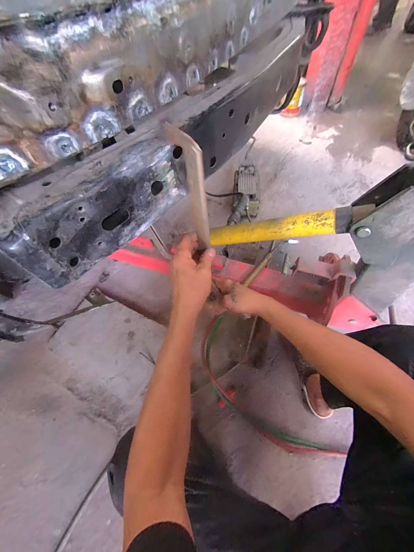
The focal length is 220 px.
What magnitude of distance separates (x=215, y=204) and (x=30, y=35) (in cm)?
107.6

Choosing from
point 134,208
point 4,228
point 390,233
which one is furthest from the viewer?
point 390,233

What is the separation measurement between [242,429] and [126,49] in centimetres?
91.0

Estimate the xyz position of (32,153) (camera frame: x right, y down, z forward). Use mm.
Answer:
(-182, -128, 227)

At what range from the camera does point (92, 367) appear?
0.79 metres

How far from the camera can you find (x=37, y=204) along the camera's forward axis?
0.25m

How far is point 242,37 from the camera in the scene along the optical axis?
0.38 meters

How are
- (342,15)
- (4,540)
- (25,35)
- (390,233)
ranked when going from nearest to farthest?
(25,35)
(390,233)
(4,540)
(342,15)

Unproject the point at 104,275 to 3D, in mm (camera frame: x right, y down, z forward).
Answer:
(-484, -2, 1026)

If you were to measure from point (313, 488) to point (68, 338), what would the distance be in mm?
957

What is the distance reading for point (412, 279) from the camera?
512mm

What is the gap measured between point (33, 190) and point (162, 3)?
0.26 m

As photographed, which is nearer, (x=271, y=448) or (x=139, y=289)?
(x=271, y=448)

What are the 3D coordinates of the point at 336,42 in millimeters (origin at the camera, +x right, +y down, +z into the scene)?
(860, -1546, 1437)

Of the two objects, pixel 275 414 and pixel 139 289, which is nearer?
pixel 275 414

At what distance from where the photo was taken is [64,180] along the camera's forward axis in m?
0.27

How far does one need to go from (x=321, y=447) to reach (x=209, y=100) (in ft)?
3.08

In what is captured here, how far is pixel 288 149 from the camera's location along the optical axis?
1.48 meters

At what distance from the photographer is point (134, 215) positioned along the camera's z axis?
1.078 feet

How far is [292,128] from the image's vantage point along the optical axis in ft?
5.20

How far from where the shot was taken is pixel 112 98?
9.59 inches

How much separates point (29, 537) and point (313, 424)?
859 mm

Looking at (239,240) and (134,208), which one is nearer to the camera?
(134,208)
